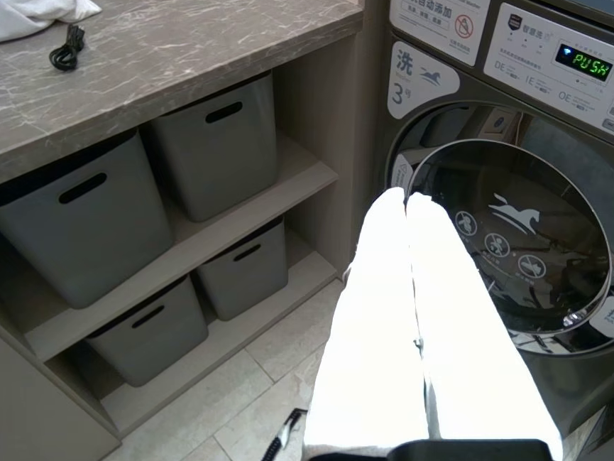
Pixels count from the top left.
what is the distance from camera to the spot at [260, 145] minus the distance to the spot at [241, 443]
-171mm
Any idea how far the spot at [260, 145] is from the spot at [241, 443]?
744mm
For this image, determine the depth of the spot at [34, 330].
911mm
